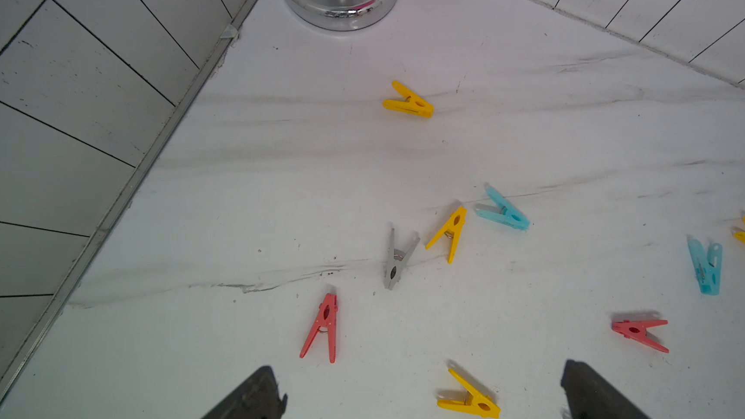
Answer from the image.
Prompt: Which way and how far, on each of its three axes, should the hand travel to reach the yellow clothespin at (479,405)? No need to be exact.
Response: Right by 2 inches, then down by 7 inches, then forward by 4 inches.

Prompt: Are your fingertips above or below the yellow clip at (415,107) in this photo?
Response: The fingertips appear below the yellow clip at (415,107) in the photo.

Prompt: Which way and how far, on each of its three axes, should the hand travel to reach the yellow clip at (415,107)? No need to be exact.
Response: Right by 0 inches, then up by 1 inch, then forward by 11 inches.

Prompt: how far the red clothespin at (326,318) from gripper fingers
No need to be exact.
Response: Around 8 inches.

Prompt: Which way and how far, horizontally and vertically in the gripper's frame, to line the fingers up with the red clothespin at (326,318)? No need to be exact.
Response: To center the red clothespin at (326,318) on the tool axis, the gripper moves 3 inches left and 5 inches down.

